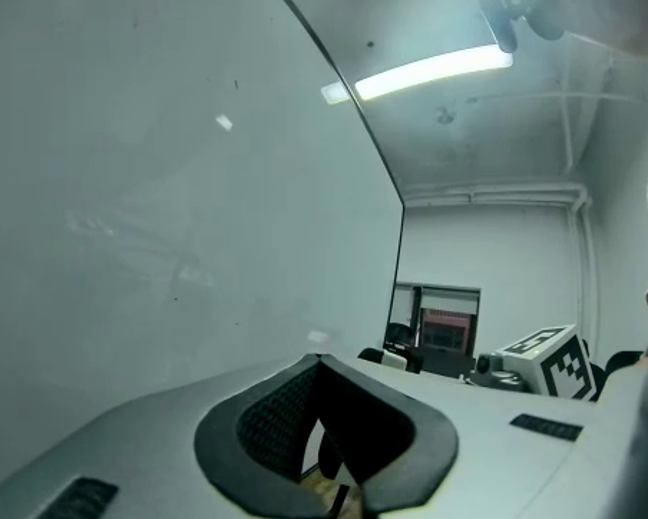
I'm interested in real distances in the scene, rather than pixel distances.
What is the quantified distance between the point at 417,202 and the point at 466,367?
200.4cm

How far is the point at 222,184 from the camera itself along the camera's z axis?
207mm

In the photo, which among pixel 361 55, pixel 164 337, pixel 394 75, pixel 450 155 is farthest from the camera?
pixel 450 155

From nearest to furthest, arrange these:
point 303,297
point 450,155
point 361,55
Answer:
point 303,297 < point 361,55 < point 450,155

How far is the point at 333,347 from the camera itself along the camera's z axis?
0.437 meters

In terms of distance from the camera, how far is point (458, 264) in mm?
2388

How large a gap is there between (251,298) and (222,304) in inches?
1.59

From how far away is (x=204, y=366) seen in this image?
20.3 cm

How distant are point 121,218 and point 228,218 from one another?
0.347 ft

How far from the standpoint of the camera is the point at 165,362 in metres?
0.167

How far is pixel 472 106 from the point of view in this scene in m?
1.452

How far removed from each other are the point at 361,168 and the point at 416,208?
265.4cm

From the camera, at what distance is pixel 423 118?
1.776 meters

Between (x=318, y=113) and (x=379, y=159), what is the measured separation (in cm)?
31.6

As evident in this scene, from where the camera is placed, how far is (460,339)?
7.397 feet

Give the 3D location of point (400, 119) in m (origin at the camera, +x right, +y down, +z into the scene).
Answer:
(0.794, -1.412, 1.892)

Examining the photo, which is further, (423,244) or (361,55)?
(423,244)

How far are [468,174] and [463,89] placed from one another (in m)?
1.049

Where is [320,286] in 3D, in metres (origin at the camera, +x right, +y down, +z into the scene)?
(-0.006, 0.047, 0.380)

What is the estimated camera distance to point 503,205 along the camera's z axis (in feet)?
7.189

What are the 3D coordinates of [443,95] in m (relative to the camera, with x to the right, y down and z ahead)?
(1.076, -1.432, 1.481)

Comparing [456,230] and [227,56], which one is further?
[456,230]

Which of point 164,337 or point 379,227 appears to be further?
point 379,227
